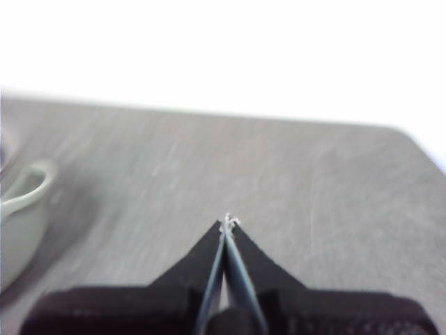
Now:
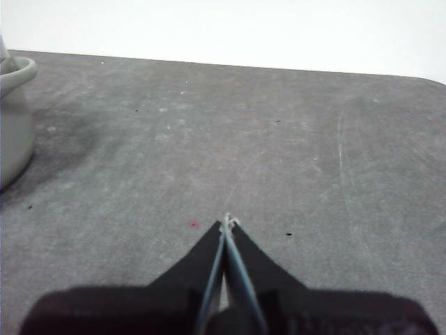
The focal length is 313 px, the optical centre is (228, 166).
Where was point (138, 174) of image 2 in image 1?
[136, 250]
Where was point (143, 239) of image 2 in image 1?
hidden
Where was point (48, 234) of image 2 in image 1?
hidden
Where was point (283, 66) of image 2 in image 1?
[264, 114]
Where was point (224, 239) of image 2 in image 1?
on the gripper
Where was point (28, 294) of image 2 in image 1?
out of view
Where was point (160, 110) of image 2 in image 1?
[153, 172]
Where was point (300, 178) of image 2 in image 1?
[278, 248]
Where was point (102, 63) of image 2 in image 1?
[94, 114]
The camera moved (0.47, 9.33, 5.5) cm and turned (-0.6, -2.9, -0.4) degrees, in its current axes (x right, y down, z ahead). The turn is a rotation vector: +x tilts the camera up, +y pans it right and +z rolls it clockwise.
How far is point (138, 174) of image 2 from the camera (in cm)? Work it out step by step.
In image 1: (136, 250)
Lens distortion: small
Without the rotation = (136, 250) rotated by (0.6, 2.9, 0.4) degrees = (153, 245)
Shift in y = 245 - 174 = 71 px
Pixels from centre = 245 - 166 = 79 px
Depth = (focal length * move down - pixels from centre * move ahead) / shift = (313 * 9.33 - 79 * 5.5) / 71 = (2920.29 - 434.5) / 71 = 2485.79 / 71 = 35.0 cm
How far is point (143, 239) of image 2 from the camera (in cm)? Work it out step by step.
In image 1: hidden, so can't triangulate
Depth by eye ≈ 27.9 cm
